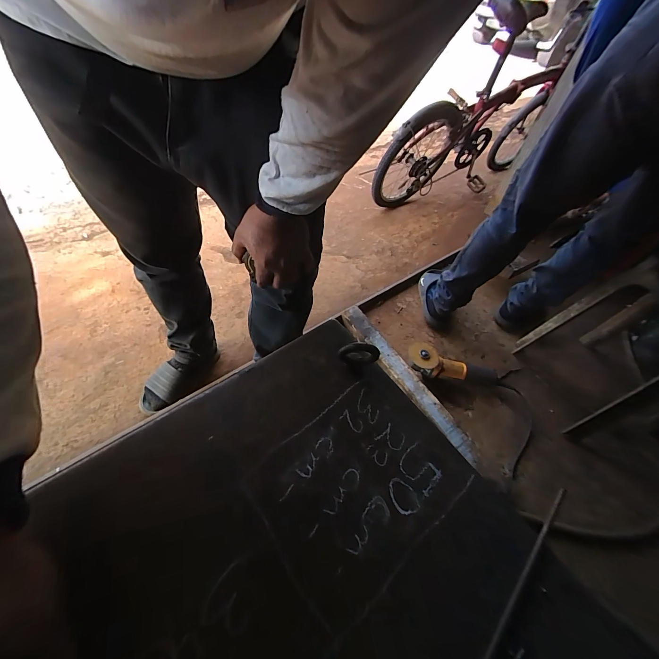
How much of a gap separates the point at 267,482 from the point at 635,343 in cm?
163.3

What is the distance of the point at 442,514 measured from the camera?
10.07 inches

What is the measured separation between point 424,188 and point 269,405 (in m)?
1.56

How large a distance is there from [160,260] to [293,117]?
386 mm

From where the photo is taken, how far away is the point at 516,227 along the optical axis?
2.289ft

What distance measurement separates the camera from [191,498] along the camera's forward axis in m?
0.23

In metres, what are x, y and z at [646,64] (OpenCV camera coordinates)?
(0.464, -0.387, 0.445)

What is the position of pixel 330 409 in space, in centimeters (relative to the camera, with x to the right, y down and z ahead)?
(0.1, 7.6, 28.8)

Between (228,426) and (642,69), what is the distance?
74.6 centimetres

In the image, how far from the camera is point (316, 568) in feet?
0.74

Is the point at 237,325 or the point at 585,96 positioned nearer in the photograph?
the point at 585,96

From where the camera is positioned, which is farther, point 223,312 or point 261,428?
point 223,312

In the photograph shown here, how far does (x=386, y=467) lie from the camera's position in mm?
269

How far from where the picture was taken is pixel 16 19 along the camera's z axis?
310mm

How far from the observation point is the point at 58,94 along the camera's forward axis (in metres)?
0.34

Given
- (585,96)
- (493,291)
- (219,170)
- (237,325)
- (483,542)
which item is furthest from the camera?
(493,291)

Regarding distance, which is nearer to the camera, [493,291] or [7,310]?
[7,310]

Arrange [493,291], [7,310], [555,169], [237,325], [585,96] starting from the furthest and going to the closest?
[493,291]
[237,325]
[555,169]
[585,96]
[7,310]

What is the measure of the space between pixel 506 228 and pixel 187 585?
0.83 m

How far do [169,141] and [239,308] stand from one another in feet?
2.29

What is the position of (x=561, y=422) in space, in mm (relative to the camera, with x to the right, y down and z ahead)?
(750, 300, 986)

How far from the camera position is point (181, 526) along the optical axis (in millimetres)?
223

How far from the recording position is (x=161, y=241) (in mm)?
531
